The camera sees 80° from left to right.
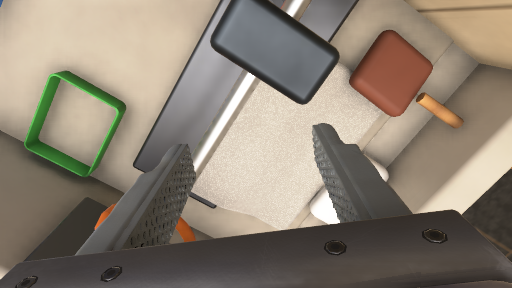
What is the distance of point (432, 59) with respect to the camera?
1.395 ft

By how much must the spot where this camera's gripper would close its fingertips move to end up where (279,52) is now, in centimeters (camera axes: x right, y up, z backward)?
(1.9, 7.1, -3.5)

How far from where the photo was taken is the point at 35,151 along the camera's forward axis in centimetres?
45.2

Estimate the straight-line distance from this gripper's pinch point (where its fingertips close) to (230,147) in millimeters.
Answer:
260

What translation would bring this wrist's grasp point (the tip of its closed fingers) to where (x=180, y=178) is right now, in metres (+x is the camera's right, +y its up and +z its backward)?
(-0.037, -0.013, 0.024)

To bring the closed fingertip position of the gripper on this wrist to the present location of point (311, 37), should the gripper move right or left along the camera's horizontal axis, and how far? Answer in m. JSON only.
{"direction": "right", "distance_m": 0.042}

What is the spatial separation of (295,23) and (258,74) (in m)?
0.04

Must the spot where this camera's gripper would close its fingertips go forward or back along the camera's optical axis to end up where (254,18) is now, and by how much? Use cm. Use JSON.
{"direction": "forward", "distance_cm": 2.7}

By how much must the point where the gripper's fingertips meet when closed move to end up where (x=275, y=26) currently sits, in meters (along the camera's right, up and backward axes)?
(0.016, 0.087, -0.029)

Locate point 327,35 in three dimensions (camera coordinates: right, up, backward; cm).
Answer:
(9.4, 14.2, -40.2)

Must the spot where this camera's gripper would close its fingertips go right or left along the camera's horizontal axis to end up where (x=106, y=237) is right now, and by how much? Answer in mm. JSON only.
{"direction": "left", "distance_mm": 47}

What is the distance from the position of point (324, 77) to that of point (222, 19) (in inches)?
3.33

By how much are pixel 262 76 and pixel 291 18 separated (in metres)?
0.04

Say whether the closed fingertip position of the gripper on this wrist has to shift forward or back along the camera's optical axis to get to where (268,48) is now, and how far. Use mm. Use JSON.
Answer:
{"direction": "forward", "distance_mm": 34}

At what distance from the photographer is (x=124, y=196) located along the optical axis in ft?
0.42

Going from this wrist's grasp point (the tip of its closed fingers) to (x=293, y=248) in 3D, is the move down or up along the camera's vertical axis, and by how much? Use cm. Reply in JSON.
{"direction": "down", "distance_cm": 1.8}

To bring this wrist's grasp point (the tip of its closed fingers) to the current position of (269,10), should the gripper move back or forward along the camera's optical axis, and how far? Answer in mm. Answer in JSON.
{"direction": "forward", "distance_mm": 25}

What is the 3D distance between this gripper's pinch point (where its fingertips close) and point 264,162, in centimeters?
27.2

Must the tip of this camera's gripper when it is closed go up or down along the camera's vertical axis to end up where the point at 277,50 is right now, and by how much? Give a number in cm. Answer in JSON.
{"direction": "up", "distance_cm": 7.2}

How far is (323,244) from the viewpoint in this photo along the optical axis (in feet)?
0.22
